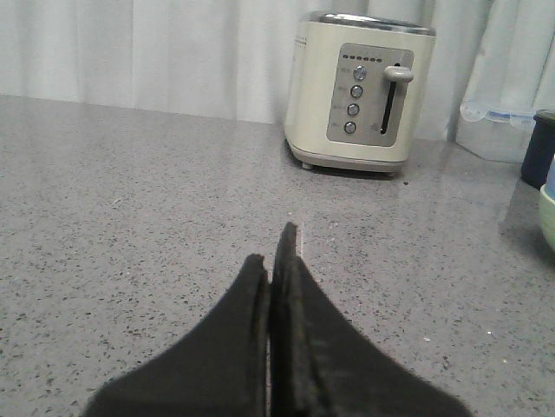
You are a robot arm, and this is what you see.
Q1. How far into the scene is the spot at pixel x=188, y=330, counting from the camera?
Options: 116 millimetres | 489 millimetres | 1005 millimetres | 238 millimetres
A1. 238 millimetres

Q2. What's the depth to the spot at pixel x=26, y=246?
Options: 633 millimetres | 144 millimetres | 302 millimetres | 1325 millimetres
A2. 302 millimetres

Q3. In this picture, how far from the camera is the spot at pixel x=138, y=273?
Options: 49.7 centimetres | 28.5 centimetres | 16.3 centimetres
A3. 28.5 centimetres

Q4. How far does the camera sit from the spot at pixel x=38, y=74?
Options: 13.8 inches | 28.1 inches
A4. 28.1 inches

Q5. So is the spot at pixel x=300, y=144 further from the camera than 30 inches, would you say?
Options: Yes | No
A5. No

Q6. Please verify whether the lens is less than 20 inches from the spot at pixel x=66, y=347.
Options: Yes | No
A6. Yes

